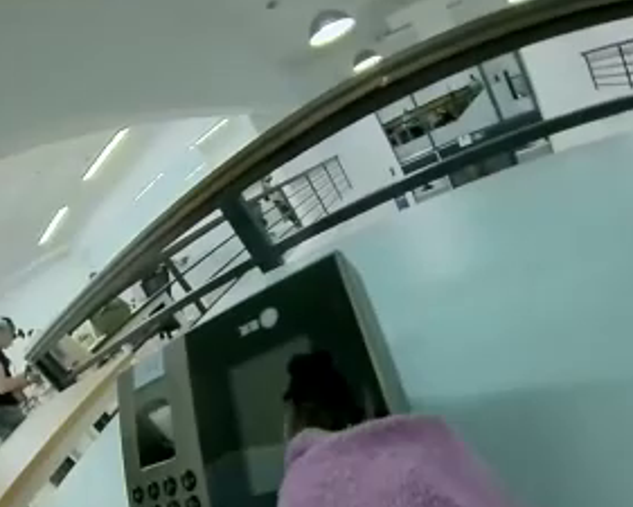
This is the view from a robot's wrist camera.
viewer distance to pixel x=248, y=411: 5.3 in
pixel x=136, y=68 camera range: 115.8 in
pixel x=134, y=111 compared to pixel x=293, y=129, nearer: pixel x=293, y=129
